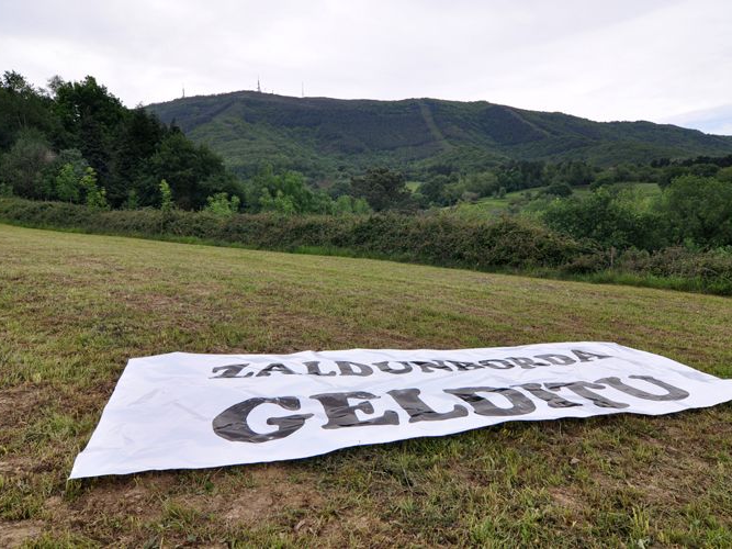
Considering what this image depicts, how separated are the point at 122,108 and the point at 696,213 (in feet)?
216

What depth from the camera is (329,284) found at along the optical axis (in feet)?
26.0

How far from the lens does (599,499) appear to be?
1988mm

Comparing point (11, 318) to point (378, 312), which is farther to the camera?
point (378, 312)

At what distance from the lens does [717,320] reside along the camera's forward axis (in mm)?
6640

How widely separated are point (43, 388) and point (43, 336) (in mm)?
1250

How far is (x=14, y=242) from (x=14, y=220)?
16.9m

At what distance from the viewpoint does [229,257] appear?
12611 mm

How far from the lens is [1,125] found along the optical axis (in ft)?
138

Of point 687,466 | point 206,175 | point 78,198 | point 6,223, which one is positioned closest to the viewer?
point 687,466

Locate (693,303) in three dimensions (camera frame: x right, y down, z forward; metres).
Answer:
(6.53, 0.58, 8.28)

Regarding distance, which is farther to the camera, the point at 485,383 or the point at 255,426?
the point at 485,383

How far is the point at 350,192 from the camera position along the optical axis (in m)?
71.6

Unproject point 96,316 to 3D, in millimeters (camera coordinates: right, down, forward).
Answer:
(-2798, 439, 4668)

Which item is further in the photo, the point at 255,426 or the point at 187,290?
the point at 187,290

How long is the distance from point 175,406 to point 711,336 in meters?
6.37

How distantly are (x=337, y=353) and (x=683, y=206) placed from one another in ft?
141

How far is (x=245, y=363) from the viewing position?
3.54m

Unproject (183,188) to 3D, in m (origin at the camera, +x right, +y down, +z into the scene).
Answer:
(-19.09, -9.08, 46.74)

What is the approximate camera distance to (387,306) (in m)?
6.30

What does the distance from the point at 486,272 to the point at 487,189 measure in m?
58.6

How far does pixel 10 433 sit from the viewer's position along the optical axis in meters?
2.44

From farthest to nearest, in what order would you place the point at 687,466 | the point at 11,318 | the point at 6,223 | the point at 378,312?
the point at 6,223 → the point at 378,312 → the point at 11,318 → the point at 687,466
